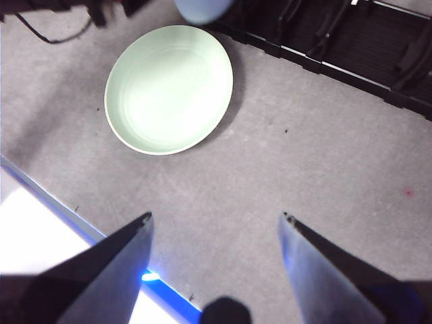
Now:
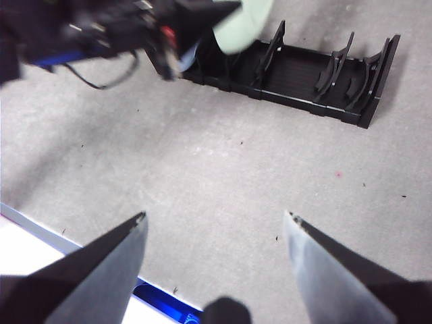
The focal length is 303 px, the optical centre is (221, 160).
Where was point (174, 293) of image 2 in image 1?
[190, 300]
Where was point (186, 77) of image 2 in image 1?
[224, 32]
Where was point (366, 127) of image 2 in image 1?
out of view
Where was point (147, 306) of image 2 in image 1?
[160, 307]
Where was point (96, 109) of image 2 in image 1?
[115, 63]
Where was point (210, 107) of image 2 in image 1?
[252, 77]
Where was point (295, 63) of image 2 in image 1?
[374, 24]
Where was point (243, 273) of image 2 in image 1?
[269, 293]
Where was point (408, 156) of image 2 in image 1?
out of view
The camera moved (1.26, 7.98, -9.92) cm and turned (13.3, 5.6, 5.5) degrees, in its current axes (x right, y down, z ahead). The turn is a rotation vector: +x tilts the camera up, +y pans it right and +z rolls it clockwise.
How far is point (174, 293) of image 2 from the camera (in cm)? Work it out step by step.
Same point in image 1: (190, 300)
Lens distortion: small
Without the rotation = (190, 300) rotated by (-13.3, -5.6, -5.5) degrees = (172, 405)
Disparity in y = 405 - 293 = 112 px
Pixels from centre = 405 - 160 = 245 px
Depth = (focal length × move down - pixels from centre × move ahead) / disparity = (303 × 7.98 - 245 × (-9.92)) / 112 = (2417.94 - (-2430.4)) / 112 = 4848.34 / 112 = 43.3 cm
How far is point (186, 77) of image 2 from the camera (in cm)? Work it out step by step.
Same point in image 1: (224, 32)
Lens distortion: small
Without the rotation = (224, 32) rotated by (-13.3, -5.6, -5.5) degrees = (187, 110)
Disparity in y = 110 - 77 = 33 px
Pixels from centre = 110 - 160 = -50 px
Depth = (focal length × move down - pixels from centre × move ahead) / disparity = (303 × 7.98 - (-50) × (-9.92)) / 33 = (2417.94 - 496) / 33 = 1921.94 / 33 = 58.2 cm
